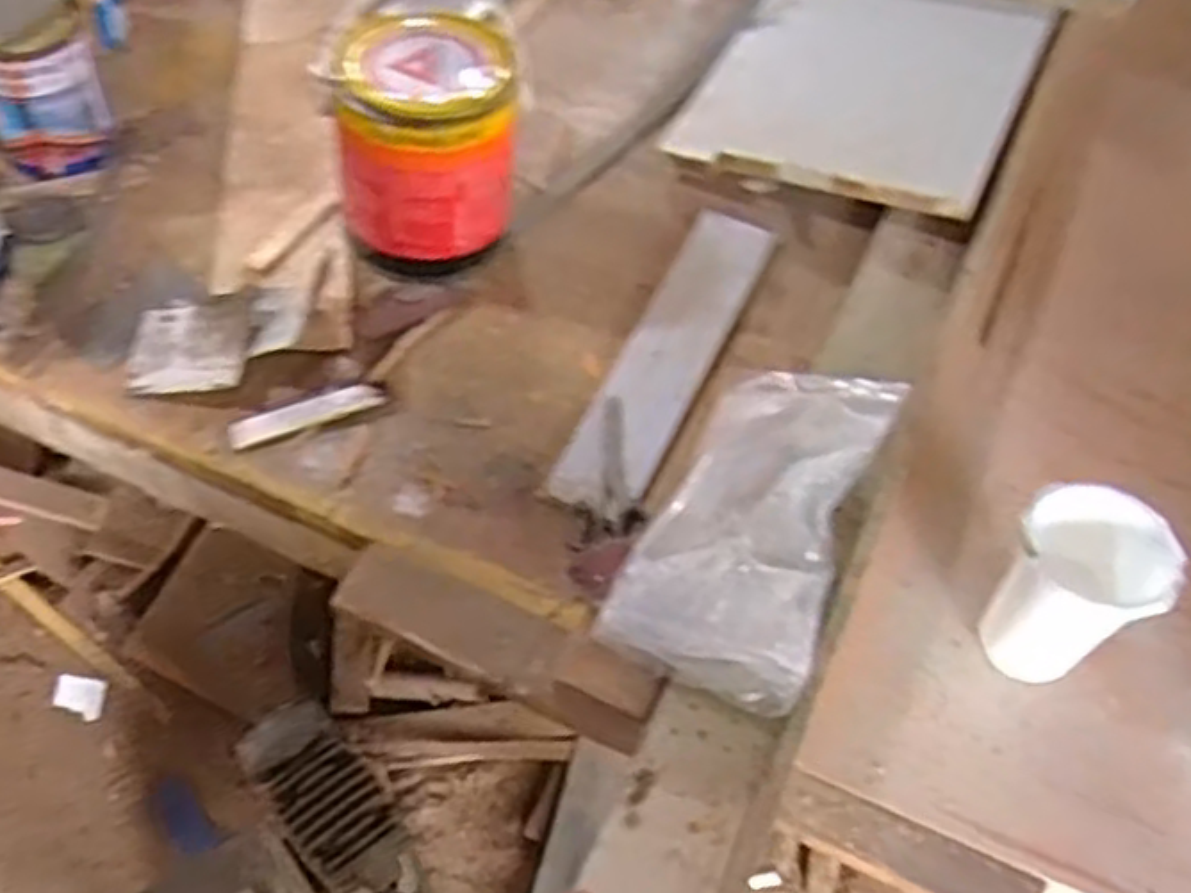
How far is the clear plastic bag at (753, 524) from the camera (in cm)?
81.3
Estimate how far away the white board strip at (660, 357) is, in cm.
93.7
